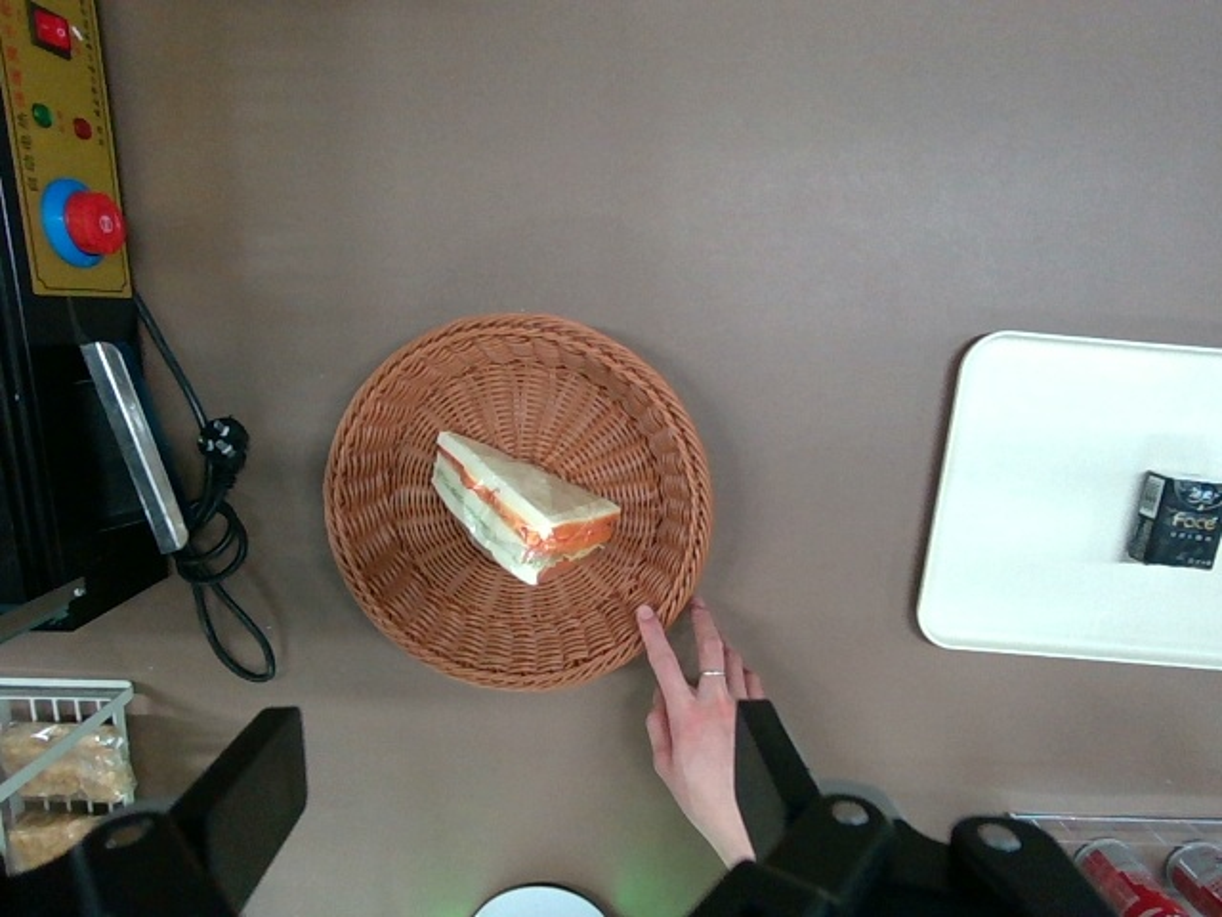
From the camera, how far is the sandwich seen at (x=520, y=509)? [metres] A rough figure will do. 0.50 metres
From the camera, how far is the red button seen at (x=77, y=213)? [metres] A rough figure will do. 0.50 metres
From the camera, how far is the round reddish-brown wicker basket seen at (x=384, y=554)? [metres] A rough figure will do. 0.60 metres
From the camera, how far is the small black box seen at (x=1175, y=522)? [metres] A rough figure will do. 0.58 metres
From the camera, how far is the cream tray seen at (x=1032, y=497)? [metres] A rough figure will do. 0.60 metres
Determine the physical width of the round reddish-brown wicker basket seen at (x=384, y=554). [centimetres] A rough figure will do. 29 centimetres
